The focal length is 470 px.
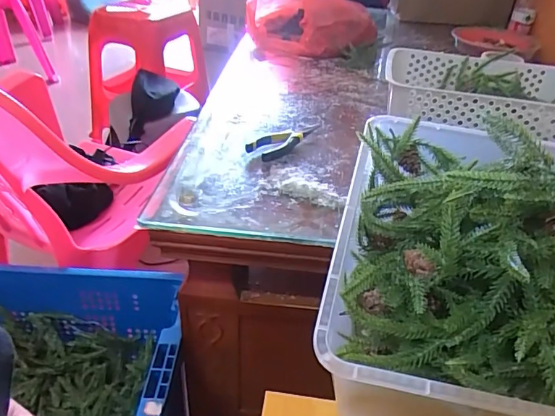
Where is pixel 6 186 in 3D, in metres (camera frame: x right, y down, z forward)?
(-0.426, -0.034, 0.747)

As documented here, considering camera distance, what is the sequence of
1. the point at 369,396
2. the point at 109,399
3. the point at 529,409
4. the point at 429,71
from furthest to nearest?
the point at 429,71 > the point at 109,399 > the point at 369,396 > the point at 529,409

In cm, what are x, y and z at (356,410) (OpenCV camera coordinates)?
(6.2, 15.8, 36.4)

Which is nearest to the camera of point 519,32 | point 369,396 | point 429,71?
point 369,396

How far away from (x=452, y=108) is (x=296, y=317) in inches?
15.30

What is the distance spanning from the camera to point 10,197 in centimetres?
78.3

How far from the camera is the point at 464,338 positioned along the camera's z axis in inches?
12.58

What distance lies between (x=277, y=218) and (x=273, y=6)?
0.935 m

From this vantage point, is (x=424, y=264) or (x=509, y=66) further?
(x=509, y=66)

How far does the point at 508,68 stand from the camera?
80.9 cm

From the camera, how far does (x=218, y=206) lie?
610mm

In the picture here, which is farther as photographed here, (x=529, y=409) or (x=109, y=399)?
(x=109, y=399)

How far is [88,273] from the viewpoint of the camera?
2.761 ft

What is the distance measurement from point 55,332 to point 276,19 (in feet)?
3.327

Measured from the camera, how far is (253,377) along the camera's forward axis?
765 mm

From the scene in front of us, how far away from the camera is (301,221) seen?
1.964 ft

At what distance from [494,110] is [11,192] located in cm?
76.4

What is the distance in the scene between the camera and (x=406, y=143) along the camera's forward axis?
453mm

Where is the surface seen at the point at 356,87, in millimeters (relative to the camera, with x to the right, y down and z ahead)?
(179, -273, 1053)

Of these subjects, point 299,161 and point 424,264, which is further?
point 299,161

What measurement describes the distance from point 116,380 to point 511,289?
719 millimetres

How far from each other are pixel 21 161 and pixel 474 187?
63.1 cm

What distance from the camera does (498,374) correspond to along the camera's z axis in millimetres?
311
